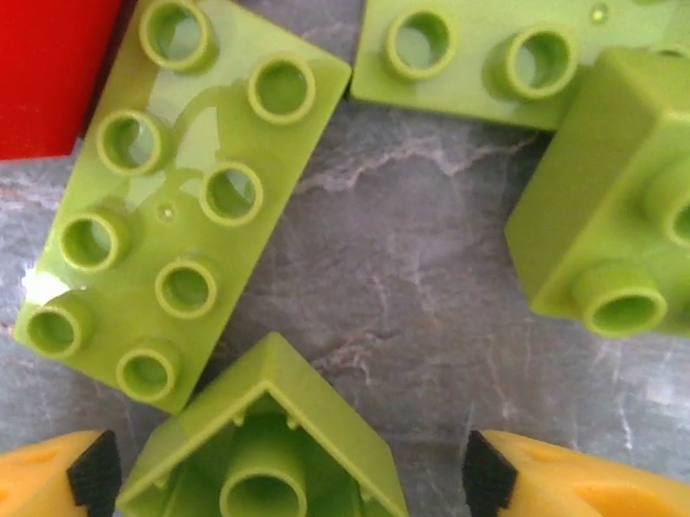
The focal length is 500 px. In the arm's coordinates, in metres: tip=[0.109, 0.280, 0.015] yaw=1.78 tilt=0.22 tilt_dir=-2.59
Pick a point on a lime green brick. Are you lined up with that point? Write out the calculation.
Lime green brick: at (217, 103)
Spot straight below the gripper: (291, 453)
Gap right in the picture ≈ -0.009 m
Gap up in the picture ≈ 0.062 m
Picture right, in the arm's axes = (cos(yaw), sin(yaw)) = (cos(1.78), sin(1.78)) = (-0.208, 0.978)
Picture up, in the arm's axes = (-sin(yaw), cos(yaw)) = (-0.978, -0.208)
Move = gap right × picture right + gap up × picture up = -0.009 × (-0.208, 0.978) + 0.062 × (-0.978, -0.208) = (-0.059, -0.022) m
Goal = tip + move = (0.109, 0.280) + (-0.059, -0.022) = (0.050, 0.258) m
Length of the move = √((-0.059)² + (-0.022)²) = 0.063 m
Lined up (within 0.02 m)? 0.063 ≥ 0.02, so no
